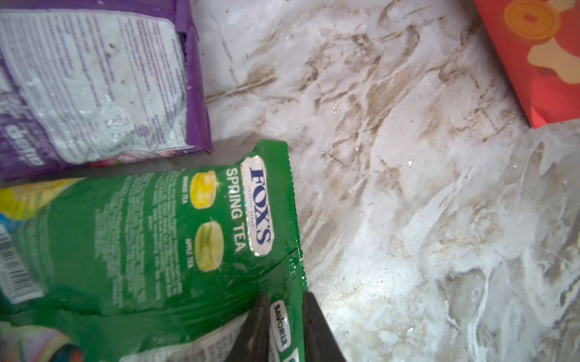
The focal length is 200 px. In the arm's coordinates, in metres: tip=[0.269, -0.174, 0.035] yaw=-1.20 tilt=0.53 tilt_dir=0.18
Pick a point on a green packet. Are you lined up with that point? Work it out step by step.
Green packet: pixel (141, 239)
Where the gripper would land: (286, 303)
Error right in the image ≈ -0.059 m
Error up in the image ≈ 0.031 m
Image right, in the arm's axes = (cos(yaw), sin(yaw)) = (cos(-1.20), sin(-1.20)) = (0.362, -0.932)
Image up, in the arm's axes = (-sin(yaw), cos(yaw)) = (0.932, 0.362)
Move = error right · image right + error up · image up = -0.059 · (0.362, -0.932) + 0.031 · (0.932, 0.362) = (0.008, 0.066) m
Target = tip + move = (0.269, -0.174) + (0.008, 0.066) = (0.277, -0.108) m
Length of the move = √(0.008² + 0.066²) = 0.066 m
Lined up (within 0.02 m)? 0.066 ≥ 0.02, so no
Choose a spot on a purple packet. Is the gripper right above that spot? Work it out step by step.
Purple packet: pixel (94, 82)
Where the gripper would land: (286, 303)
Error right in the image ≈ -0.080 m
Error up in the image ≈ 0.091 m
Image right, in the arm's axes = (cos(yaw), sin(yaw)) = (cos(-1.20), sin(-1.20)) = (0.362, -0.932)
Image up, in the arm's axes = (-sin(yaw), cos(yaw)) = (0.932, 0.362)
Move = error right · image right + error up · image up = -0.080 · (0.362, -0.932) + 0.091 · (0.932, 0.362) = (0.056, 0.108) m
Target = tip + move = (0.269, -0.174) + (0.056, 0.108) = (0.325, -0.066) m
Length of the move = √(0.056² + 0.108²) = 0.122 m
Lined up (within 0.02 m)? 0.122 ≥ 0.02, so no
